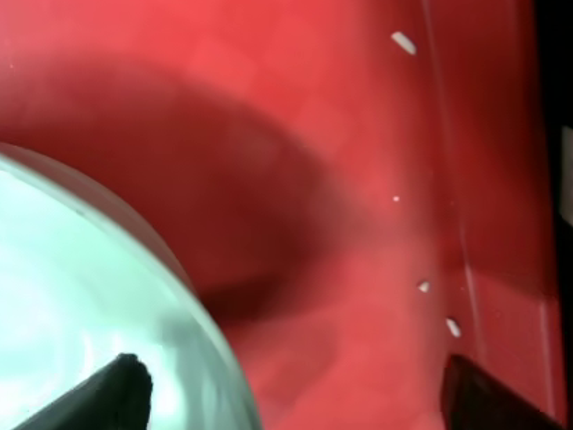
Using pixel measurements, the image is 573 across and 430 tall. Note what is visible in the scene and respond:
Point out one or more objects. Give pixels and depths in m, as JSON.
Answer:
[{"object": "pale green bowl", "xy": [4, 287], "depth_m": 0.099}]

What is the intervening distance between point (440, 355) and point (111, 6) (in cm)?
11.8

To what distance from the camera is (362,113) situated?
102mm

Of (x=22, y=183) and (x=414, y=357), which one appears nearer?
(x=22, y=183)

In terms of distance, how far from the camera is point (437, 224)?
0.11m

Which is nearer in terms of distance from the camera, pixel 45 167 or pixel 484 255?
pixel 45 167

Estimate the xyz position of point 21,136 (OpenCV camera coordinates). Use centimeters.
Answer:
(-5.4, -1.6, 9.3)

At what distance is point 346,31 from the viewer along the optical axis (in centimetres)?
9.7

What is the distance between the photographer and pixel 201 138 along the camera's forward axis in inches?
3.89

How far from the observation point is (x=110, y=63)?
0.09m

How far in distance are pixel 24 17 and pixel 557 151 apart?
111 mm

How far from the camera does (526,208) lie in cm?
9.9

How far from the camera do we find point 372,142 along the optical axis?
0.10 m

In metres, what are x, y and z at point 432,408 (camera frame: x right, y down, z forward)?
(0.043, 0.057, 0.131)

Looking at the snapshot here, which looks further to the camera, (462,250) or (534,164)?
(462,250)

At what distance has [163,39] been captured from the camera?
3.62 inches

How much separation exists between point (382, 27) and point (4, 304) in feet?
0.34
